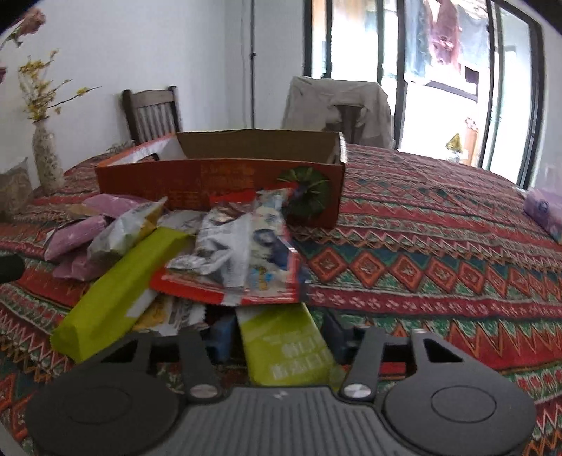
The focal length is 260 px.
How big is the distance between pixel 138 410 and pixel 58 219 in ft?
1.423

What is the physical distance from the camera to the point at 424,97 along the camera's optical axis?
263.2cm

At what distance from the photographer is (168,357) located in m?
0.082

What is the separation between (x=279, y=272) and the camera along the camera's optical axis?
138mm

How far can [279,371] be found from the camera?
102mm

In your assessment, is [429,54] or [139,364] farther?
[429,54]

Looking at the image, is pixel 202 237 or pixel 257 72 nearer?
pixel 202 237

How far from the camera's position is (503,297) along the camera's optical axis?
17.8 cm

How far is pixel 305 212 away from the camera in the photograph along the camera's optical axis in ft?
0.871

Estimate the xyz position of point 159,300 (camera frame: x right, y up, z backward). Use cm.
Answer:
(-8.1, -3.1, -15.8)

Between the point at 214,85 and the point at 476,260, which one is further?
the point at 214,85

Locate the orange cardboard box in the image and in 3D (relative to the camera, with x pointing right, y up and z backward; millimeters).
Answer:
(218, 179), at (-67, 78, -260)

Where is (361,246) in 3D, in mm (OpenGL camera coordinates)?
(77, 7, -247)

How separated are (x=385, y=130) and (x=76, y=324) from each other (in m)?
1.257

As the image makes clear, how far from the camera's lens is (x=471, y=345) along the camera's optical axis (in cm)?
14.3

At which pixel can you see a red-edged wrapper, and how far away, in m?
(242, 267), 0.140 m

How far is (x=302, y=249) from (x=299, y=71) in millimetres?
1947

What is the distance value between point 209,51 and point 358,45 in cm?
114.6

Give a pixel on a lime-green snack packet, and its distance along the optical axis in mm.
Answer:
(288,347), 112 mm

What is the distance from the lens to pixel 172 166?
259 millimetres
